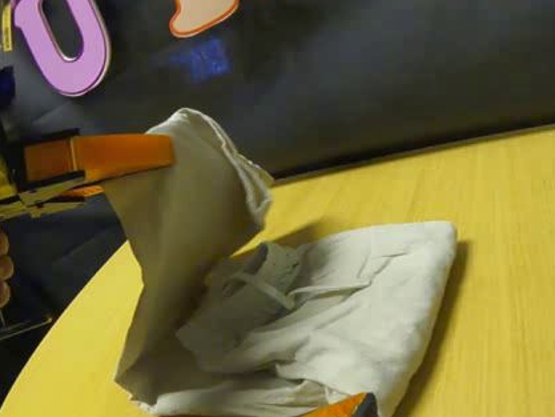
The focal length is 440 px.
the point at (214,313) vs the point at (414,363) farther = point at (214,313)
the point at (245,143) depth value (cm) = 77.7
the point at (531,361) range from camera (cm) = 24.1
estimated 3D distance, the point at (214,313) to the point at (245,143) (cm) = 44.4
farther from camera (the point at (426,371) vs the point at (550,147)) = point at (550,147)
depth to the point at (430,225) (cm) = 39.6
